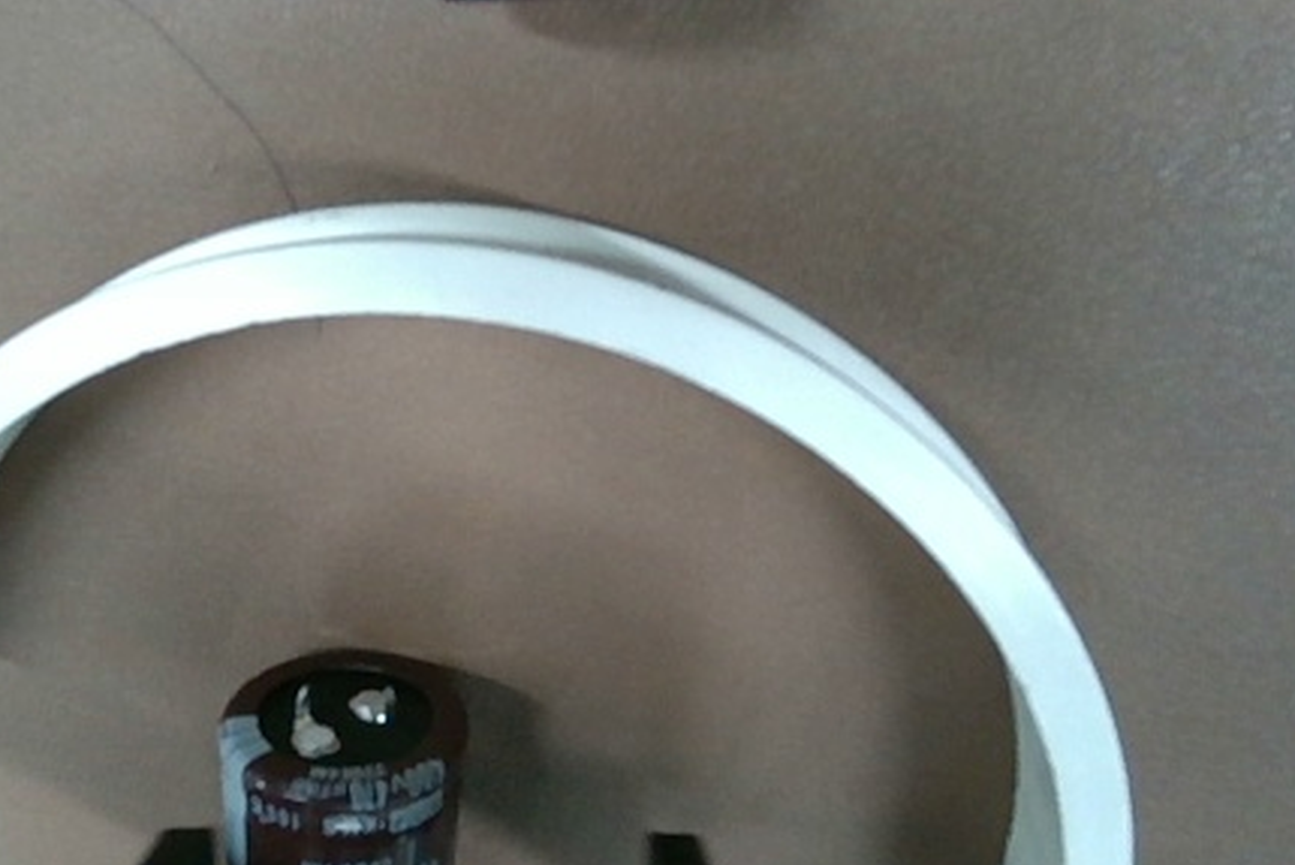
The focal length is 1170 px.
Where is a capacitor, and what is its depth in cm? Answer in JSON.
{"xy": [341, 745], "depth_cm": 13.9}
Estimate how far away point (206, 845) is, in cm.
15.7
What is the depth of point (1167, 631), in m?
0.140
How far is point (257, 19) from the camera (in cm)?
12.6
